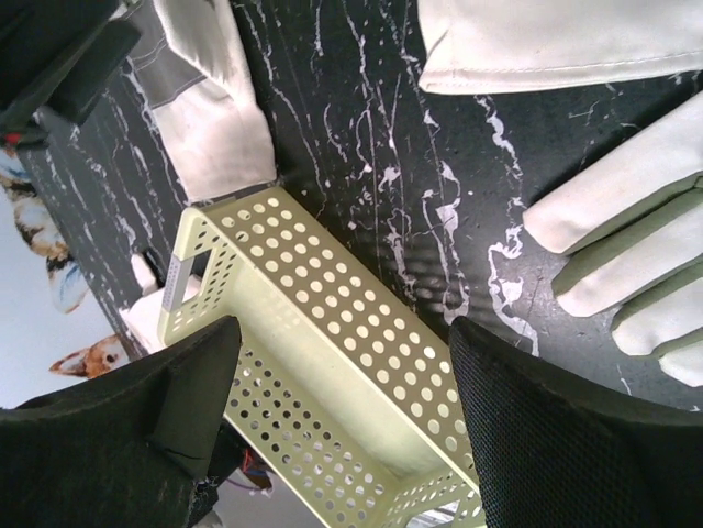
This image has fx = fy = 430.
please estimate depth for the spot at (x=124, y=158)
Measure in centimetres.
47.8
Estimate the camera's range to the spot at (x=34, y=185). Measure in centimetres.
66.3
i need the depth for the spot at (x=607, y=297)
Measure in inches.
8.7
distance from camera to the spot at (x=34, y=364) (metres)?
0.711
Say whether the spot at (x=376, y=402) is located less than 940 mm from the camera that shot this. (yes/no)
Yes.
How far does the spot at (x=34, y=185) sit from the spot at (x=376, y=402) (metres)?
0.631
